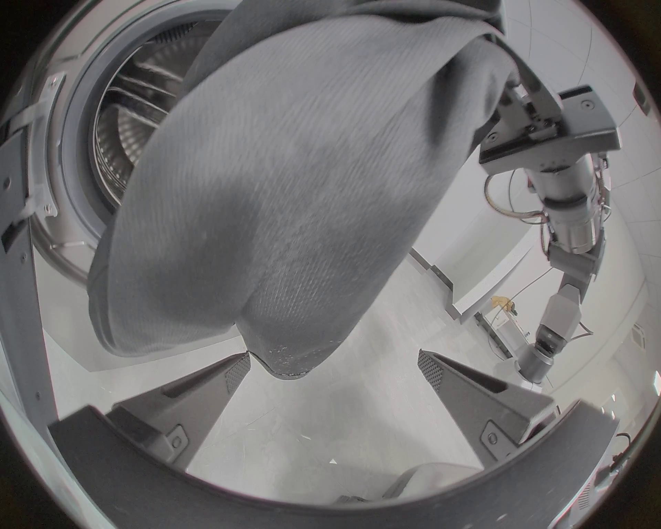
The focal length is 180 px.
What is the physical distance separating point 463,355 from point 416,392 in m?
0.871

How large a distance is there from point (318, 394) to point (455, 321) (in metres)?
1.708

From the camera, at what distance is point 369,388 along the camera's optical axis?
1.841 feet

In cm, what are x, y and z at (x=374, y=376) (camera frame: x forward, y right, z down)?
(61.1, 17.3, 43.6)

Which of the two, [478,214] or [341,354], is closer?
[341,354]

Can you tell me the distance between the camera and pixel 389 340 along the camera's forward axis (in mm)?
824

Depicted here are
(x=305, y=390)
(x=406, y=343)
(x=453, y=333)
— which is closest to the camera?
(x=305, y=390)

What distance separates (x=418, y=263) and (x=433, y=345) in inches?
58.14

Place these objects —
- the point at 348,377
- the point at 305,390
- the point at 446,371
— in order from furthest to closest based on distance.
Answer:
the point at 348,377, the point at 305,390, the point at 446,371

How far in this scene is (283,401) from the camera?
40.0cm

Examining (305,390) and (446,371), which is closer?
(446,371)

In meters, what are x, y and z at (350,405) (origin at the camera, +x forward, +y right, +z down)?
(0.478, 0.067, 0.453)

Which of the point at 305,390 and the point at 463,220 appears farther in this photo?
the point at 463,220

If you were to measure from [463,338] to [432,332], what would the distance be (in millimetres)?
602

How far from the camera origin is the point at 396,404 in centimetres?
55.3

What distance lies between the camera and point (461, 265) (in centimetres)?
219.4

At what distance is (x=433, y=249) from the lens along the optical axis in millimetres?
2236

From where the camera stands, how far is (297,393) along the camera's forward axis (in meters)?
0.435

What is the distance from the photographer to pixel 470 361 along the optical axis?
1130 mm

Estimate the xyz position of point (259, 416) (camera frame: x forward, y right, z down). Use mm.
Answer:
(340, -173, 375)

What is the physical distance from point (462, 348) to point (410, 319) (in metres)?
0.713

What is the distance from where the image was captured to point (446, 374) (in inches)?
2.63

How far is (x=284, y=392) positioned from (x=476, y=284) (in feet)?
6.016
